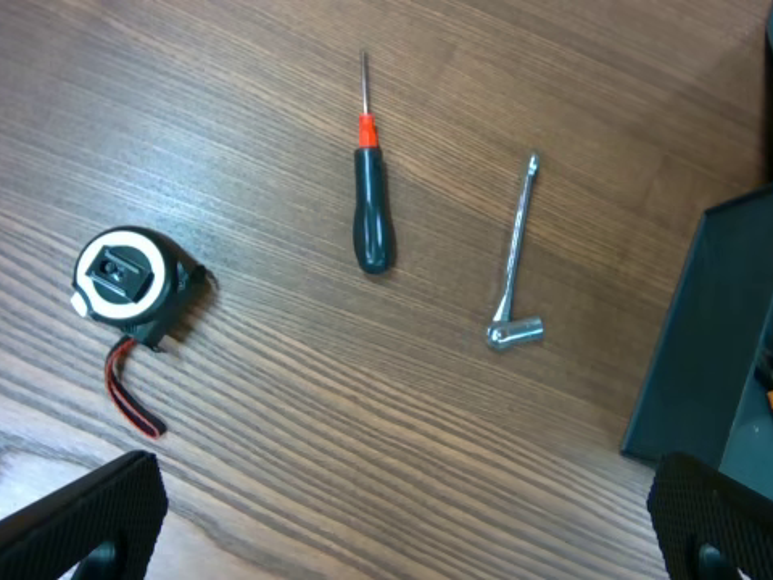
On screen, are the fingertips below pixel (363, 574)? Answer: No.
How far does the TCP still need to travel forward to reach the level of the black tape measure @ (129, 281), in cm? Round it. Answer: 17 centimeters in the pointing direction.
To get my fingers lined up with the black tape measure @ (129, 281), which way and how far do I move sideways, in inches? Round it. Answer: Close to 6 inches to the left.
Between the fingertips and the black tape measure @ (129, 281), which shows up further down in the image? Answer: The fingertips are further down in the image.
